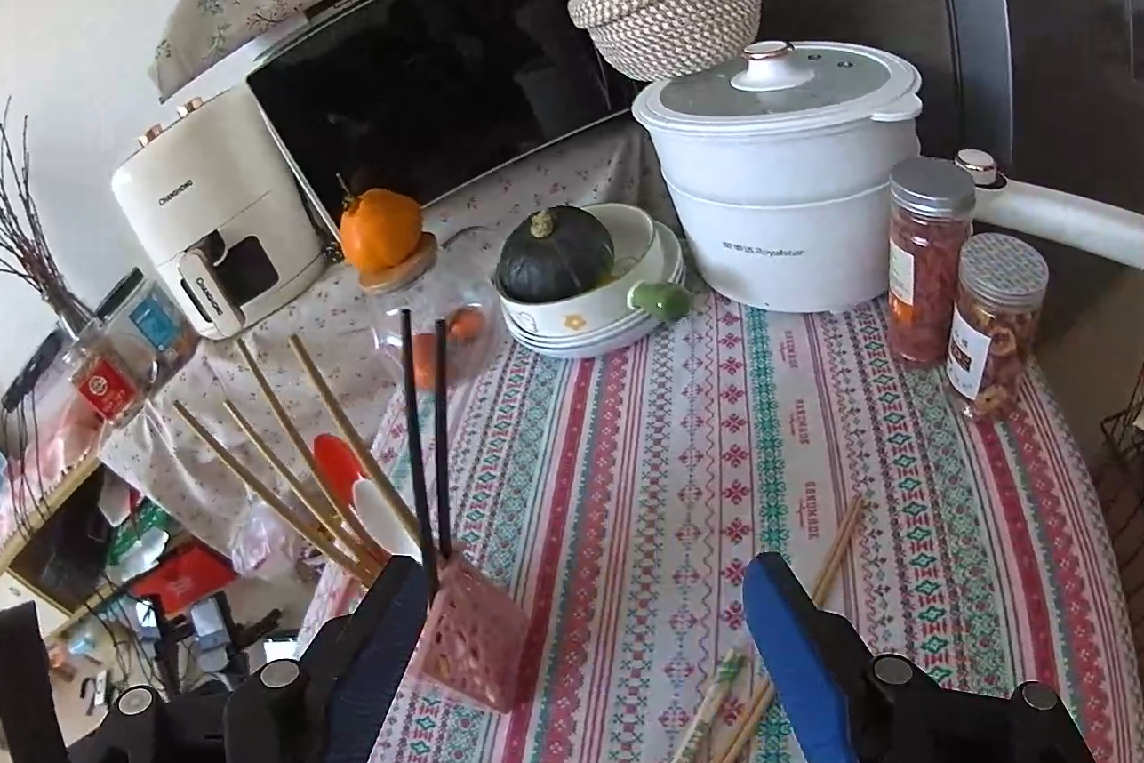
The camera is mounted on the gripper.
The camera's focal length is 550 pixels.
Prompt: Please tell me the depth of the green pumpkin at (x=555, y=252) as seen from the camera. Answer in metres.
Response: 0.430 metres

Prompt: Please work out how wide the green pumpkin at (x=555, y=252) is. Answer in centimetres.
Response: 10.5 centimetres

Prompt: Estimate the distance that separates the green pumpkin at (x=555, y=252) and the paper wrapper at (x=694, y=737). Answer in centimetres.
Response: 36.1 centimetres

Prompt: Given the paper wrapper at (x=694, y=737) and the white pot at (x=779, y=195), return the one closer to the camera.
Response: the paper wrapper

